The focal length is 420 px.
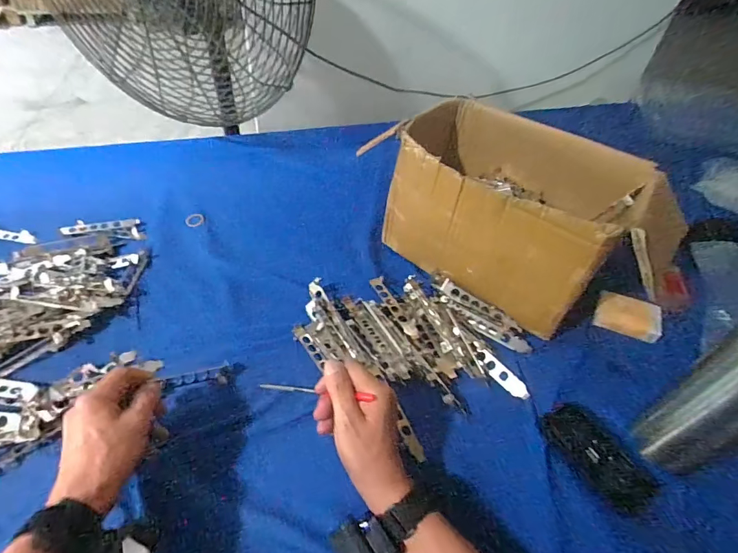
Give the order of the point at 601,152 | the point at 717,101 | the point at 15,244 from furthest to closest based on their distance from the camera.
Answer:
1. the point at 717,101
2. the point at 15,244
3. the point at 601,152

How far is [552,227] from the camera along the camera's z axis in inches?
18.82

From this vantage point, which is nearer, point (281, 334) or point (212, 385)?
point (212, 385)

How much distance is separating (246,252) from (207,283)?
0.09m

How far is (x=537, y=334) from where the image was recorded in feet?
1.91

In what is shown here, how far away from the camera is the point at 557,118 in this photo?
1398 mm

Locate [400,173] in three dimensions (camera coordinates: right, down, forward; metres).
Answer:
(0.042, -0.143, 0.584)

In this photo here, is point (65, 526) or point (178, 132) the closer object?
point (65, 526)

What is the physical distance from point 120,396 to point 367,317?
310 mm

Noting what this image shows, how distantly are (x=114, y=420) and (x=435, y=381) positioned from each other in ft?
1.13

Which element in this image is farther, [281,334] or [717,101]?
[717,101]

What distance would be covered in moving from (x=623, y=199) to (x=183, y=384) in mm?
598

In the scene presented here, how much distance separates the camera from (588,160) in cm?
56.8

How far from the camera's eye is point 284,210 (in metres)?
0.75

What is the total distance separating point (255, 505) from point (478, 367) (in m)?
0.30

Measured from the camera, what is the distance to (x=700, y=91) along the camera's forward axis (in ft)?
3.26

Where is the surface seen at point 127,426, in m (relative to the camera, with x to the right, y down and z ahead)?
(-0.217, 0.134, 0.358)

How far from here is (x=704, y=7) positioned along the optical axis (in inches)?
44.24

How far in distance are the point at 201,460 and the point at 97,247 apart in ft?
1.37

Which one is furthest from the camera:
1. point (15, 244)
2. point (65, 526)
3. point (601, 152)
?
point (15, 244)

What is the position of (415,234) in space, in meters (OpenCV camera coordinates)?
(0.067, -0.061, 0.618)

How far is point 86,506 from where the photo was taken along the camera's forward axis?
1.018 feet

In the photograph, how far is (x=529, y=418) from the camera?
498 mm
